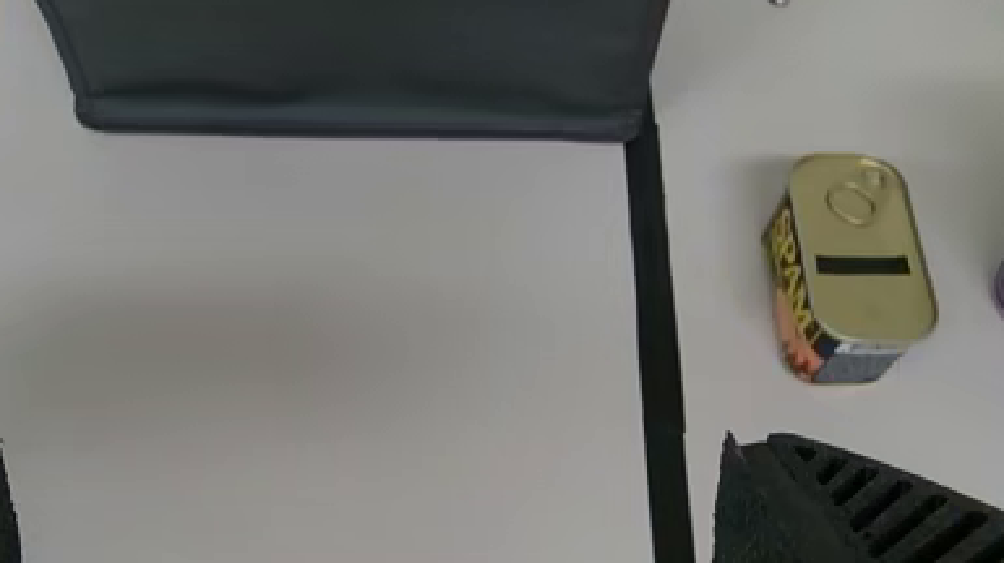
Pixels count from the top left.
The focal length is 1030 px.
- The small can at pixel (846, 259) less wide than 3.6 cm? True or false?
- false
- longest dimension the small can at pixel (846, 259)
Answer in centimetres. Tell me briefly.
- Roughly 10.9 cm at its longest.
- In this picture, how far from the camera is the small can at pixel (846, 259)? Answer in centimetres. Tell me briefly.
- About 46.1 cm.
